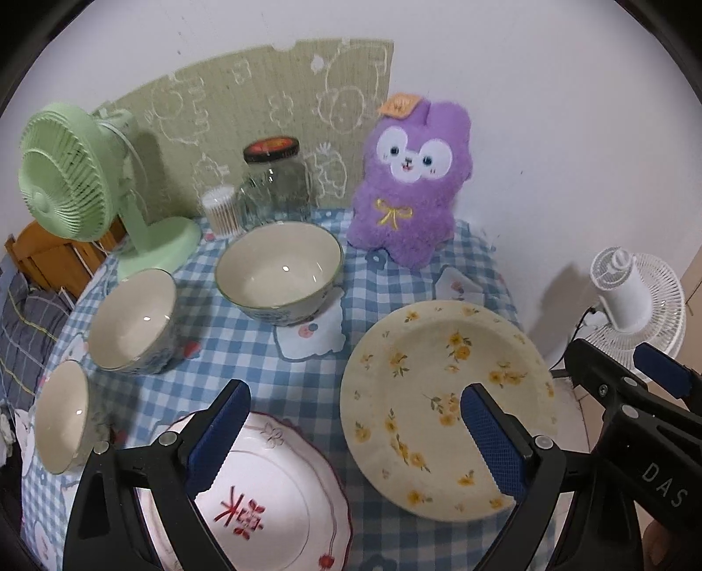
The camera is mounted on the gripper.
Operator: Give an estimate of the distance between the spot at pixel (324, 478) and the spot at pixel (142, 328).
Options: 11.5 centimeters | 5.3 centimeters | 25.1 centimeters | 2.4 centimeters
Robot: 25.1 centimeters
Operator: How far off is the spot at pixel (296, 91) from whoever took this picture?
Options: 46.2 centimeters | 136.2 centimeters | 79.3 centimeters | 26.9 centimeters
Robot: 26.9 centimeters
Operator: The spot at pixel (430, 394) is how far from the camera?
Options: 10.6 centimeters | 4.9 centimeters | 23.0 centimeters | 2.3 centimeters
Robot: 23.0 centimeters
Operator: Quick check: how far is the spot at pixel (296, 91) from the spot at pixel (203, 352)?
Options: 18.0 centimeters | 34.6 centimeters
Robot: 34.6 centimeters
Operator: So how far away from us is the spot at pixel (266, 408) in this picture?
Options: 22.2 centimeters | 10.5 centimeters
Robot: 22.2 centimeters
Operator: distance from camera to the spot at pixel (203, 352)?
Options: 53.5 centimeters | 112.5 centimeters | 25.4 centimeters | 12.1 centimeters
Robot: 25.4 centimeters
